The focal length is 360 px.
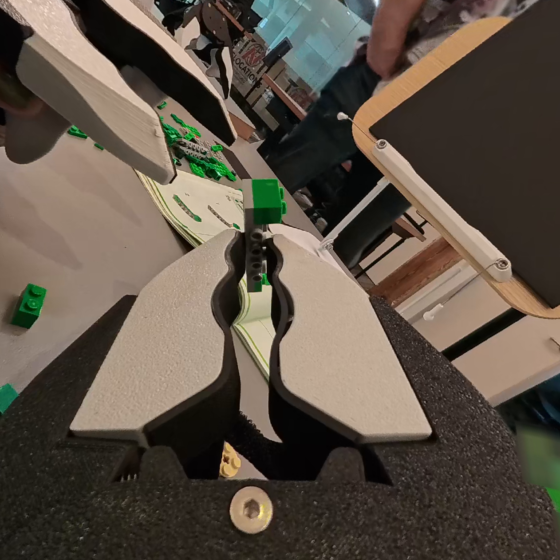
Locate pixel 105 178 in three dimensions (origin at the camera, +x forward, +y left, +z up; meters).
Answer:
(0.263, 0.135, 0.079)

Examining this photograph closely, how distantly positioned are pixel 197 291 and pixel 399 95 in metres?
0.475

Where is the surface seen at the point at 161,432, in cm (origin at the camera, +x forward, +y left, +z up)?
(6.3, 2.1, -2.7)

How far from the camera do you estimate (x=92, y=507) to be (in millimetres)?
49

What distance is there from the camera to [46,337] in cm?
15.2

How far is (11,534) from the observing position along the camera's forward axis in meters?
0.049

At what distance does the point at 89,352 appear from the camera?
0.076 metres

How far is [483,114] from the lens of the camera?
0.426m

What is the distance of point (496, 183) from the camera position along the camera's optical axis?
0.405m

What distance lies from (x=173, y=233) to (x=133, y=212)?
1.42 inches

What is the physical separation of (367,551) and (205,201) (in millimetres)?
355

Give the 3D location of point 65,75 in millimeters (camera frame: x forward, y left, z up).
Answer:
(101, 66, 62)

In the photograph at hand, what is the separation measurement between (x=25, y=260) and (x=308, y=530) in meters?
0.180

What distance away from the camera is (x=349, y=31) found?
170.20 inches

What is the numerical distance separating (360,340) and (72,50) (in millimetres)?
121

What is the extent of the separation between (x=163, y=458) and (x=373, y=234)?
4.930ft

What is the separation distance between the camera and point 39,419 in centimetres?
6.3

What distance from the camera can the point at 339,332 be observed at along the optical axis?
86 mm
